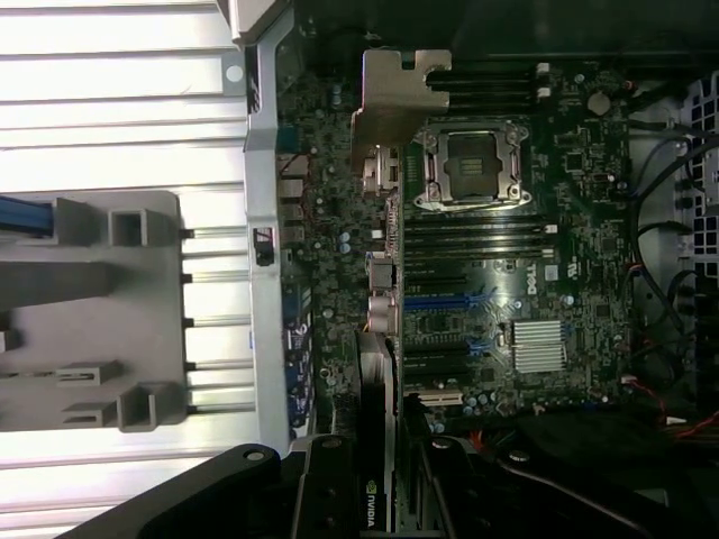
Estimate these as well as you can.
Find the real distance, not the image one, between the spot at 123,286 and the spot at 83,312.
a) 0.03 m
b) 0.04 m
b)

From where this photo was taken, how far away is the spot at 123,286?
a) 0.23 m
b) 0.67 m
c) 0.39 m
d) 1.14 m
c)

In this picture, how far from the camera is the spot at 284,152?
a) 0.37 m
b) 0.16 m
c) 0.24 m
a)

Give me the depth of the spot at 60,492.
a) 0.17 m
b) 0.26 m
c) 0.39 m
c)

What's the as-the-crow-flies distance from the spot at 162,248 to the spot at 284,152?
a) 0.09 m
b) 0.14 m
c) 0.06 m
b)

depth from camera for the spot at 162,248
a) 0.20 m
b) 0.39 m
b)

